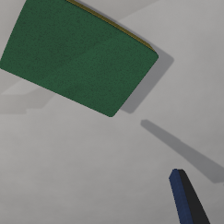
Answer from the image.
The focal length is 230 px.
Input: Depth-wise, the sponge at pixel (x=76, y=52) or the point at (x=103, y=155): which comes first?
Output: The sponge at pixel (x=76, y=52)
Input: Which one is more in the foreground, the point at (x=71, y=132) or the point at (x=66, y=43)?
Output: The point at (x=66, y=43)
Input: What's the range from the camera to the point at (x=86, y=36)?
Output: 0.163 meters
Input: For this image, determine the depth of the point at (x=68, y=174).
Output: 0.293 meters
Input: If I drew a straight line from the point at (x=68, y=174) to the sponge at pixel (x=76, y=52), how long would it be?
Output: 0.181 meters
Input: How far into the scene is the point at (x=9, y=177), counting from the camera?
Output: 0.285 meters
